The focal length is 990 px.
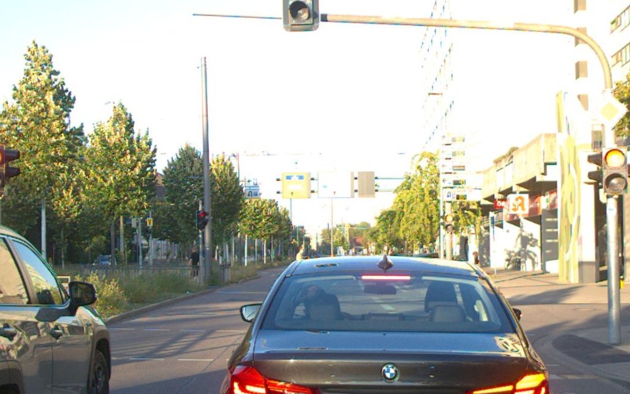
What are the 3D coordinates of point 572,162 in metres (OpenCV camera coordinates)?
(11.18, -1.44, 42.68)

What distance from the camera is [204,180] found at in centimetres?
5154

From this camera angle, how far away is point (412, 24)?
1680cm

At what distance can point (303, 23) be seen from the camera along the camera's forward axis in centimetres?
1676

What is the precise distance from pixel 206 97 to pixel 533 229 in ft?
85.6

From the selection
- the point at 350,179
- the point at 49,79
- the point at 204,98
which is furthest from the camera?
the point at 350,179

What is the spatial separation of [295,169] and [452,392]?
7124 centimetres

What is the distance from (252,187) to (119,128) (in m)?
41.0

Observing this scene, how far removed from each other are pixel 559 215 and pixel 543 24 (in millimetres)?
30087

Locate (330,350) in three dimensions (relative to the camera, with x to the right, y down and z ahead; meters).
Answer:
(0.07, 0.69, 4.59)

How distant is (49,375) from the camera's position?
6.07m

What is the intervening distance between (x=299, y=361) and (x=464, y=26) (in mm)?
12925

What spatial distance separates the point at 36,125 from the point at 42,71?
191 centimetres

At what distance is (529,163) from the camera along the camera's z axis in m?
51.0

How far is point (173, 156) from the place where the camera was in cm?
5213

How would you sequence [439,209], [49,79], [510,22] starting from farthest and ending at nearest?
[439,209], [49,79], [510,22]

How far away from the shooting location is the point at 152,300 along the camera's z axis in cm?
2761

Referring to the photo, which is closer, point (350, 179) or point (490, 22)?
point (490, 22)

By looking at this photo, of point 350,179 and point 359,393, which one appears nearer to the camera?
point 359,393

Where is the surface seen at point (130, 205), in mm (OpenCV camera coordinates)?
(-6438, 293, 34672)

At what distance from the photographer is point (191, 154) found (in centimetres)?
5220

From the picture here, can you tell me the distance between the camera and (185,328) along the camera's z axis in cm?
1940

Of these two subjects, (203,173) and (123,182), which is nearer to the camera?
(123,182)
